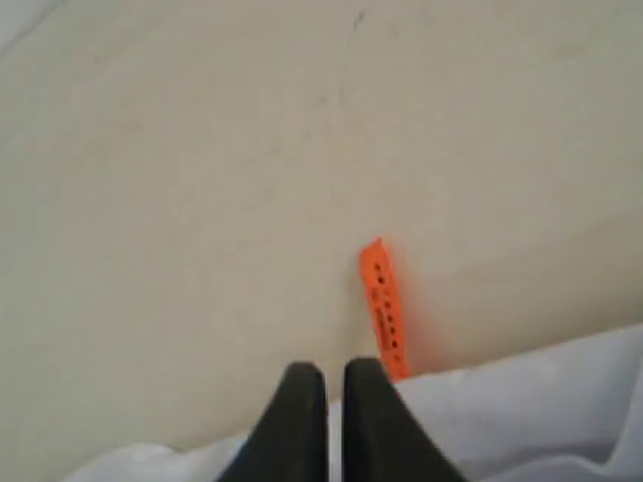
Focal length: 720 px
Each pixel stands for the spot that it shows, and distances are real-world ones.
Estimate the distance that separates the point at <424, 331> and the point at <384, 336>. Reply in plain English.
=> In the real scene, the point at <424, 331> and the point at <384, 336> are separated by 15 mm, point to point.
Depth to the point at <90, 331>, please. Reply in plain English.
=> The range from the camera to the point at <90, 331> is 373 mm.
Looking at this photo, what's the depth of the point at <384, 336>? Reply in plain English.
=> In camera coordinates, the point at <384, 336> has a depth of 252 mm.
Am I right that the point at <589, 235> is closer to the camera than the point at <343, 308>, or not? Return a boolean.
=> True
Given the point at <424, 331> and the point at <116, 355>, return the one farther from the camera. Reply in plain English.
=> Of the point at <424, 331> and the point at <116, 355>, the one farther from the camera is the point at <116, 355>.
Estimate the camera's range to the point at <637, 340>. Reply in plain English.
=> The camera's distance to the point at <637, 340> comes out to 177 mm.
